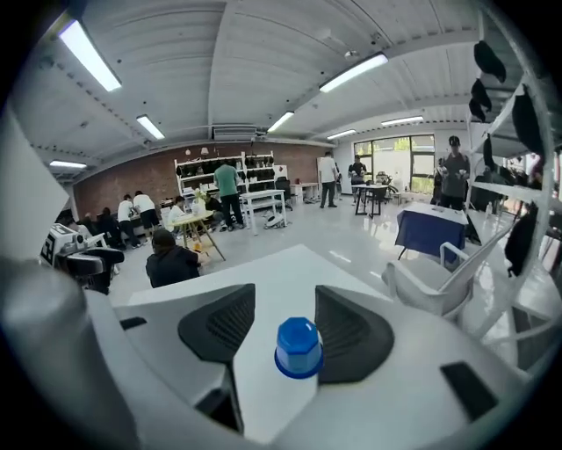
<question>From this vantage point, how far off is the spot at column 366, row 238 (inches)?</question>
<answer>Its depth is about 79.6 inches.</answer>
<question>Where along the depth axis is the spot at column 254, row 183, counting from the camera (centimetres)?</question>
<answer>Roughly 422.2 centimetres from the viewpoint.</answer>
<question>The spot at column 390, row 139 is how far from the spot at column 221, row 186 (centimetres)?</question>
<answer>The distance is about 589.0 centimetres.</answer>
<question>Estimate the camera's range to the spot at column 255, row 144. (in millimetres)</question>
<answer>Around 4313 millimetres.</answer>
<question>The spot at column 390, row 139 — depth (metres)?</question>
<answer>3.722 metres.</answer>
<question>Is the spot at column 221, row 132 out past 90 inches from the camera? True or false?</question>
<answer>True</answer>
